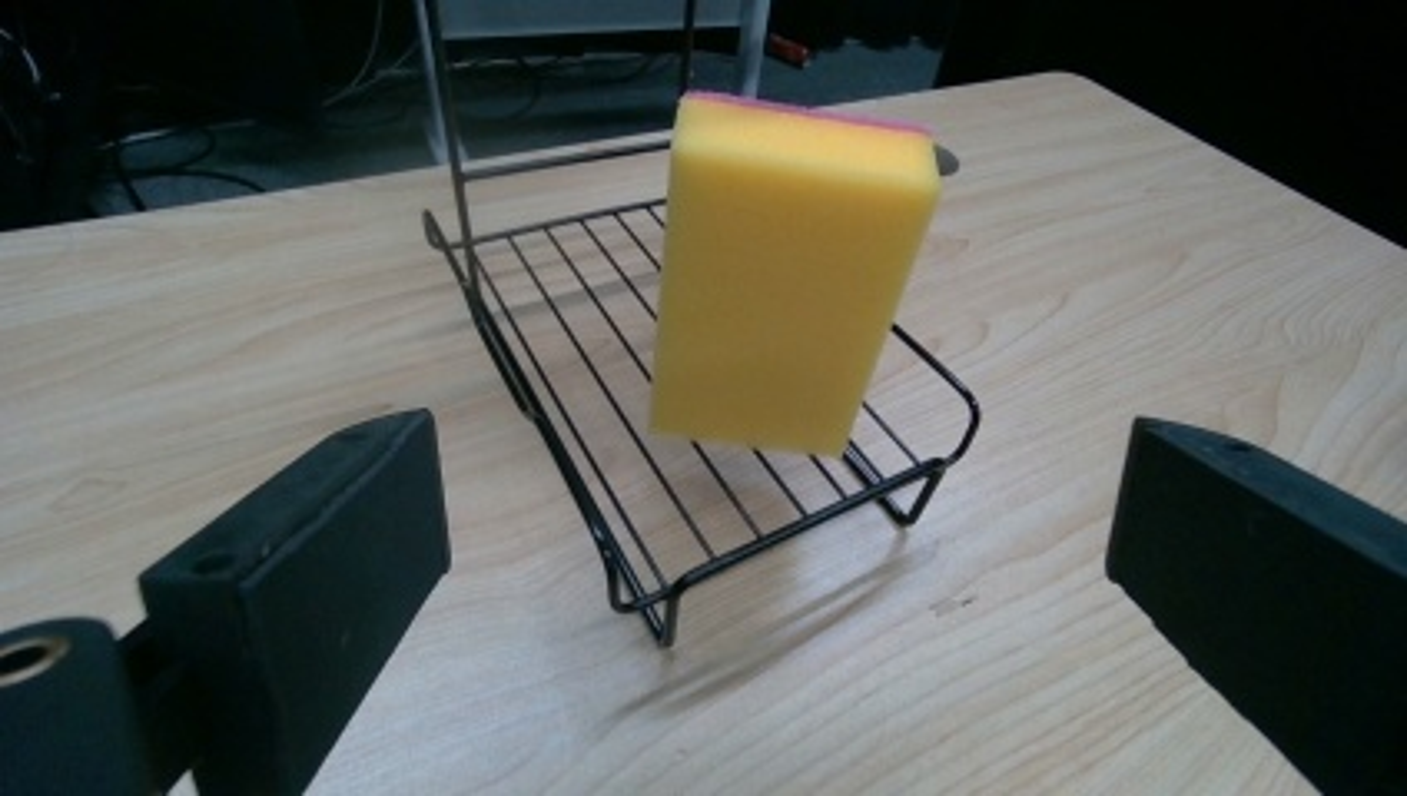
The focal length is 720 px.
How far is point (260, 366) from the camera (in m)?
0.30
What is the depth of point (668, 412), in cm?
24.6
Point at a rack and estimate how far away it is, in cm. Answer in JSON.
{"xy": [691, 505], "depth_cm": 27.9}
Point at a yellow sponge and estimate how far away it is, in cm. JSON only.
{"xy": [804, 187], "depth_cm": 18.4}
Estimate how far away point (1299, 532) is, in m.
0.07
